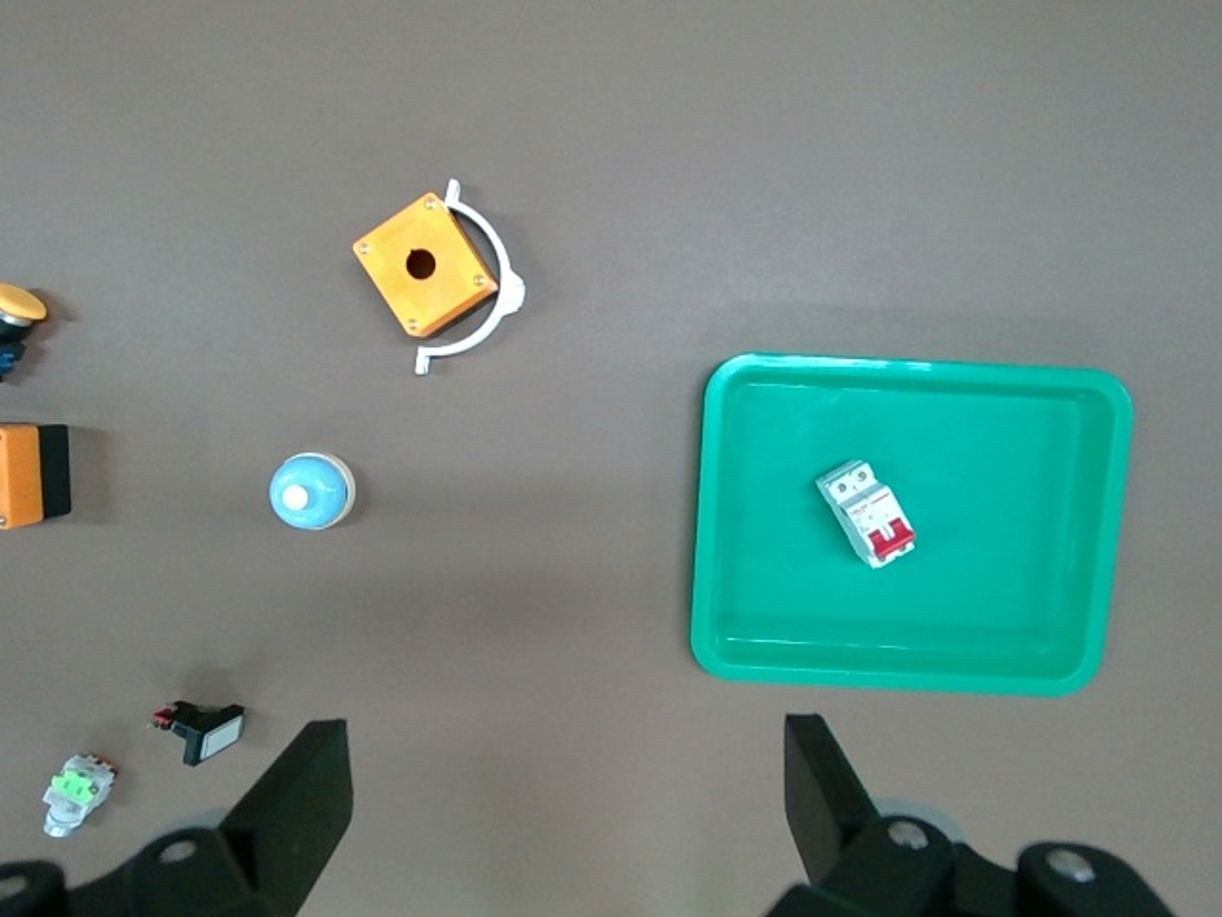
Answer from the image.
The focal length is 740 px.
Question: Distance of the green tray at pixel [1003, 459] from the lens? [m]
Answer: About 0.592m.

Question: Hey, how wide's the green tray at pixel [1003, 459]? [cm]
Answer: About 32.9cm.

